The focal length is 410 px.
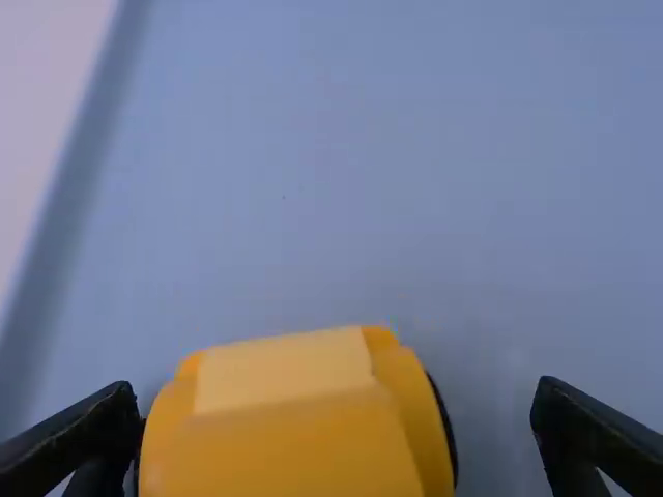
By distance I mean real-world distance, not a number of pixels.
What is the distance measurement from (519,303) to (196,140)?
120 millimetres

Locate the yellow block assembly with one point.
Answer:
[289, 414]

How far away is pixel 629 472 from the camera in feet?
0.212

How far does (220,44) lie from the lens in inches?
6.58

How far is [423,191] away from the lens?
136mm

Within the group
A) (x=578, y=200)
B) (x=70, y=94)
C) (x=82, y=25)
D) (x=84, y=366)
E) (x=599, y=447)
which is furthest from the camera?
(x=82, y=25)

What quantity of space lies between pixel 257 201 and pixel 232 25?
9.1 cm

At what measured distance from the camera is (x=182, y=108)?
152 mm

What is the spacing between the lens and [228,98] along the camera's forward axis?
0.154 meters

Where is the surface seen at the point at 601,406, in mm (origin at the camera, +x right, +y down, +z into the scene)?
(50, 29, 75)

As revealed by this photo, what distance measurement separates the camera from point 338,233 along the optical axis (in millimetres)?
128

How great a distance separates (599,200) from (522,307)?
0.165 feet

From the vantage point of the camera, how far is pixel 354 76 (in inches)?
6.28

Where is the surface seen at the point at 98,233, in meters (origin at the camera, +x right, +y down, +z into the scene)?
(-0.074, -0.006, 0.128)

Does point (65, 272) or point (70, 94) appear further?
point (70, 94)

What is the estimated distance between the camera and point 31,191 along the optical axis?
0.445 ft

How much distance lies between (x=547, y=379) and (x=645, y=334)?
49 mm

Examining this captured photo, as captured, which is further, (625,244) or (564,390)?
(625,244)
